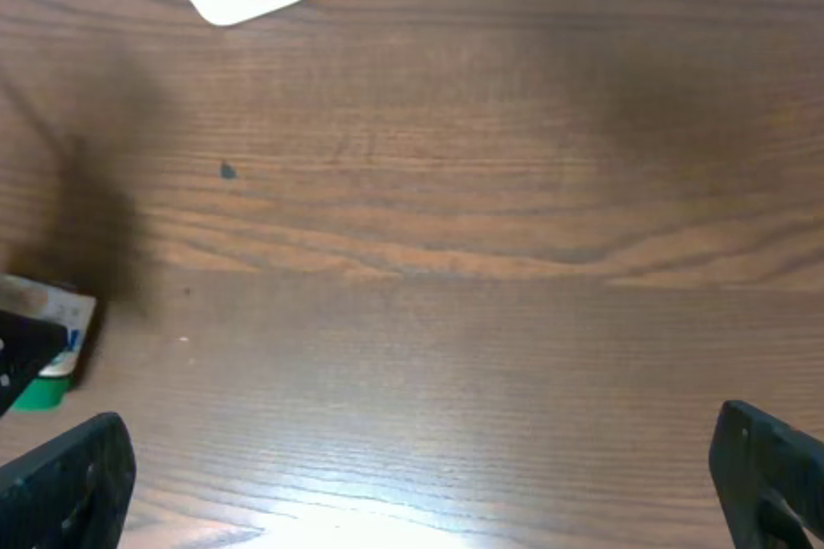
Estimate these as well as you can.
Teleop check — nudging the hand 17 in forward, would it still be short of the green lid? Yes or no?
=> no
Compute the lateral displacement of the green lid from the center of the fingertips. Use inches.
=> Should be 10.1 in left.
